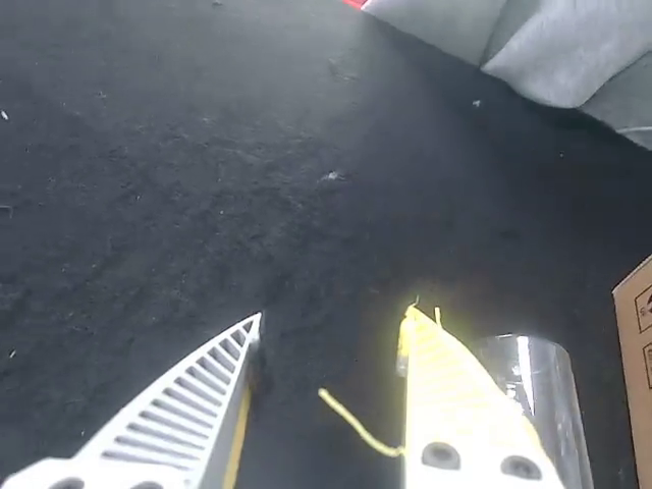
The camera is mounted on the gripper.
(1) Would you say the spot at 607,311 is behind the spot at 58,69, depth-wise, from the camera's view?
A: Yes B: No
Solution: B
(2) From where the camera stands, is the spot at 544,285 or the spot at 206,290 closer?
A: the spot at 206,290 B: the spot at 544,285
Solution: A
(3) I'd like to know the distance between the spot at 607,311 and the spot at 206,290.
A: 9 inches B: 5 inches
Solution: A
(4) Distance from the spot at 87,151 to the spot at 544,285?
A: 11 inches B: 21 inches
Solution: A
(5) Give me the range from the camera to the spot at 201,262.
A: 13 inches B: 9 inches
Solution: B
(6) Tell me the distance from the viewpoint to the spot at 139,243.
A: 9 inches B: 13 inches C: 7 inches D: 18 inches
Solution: A
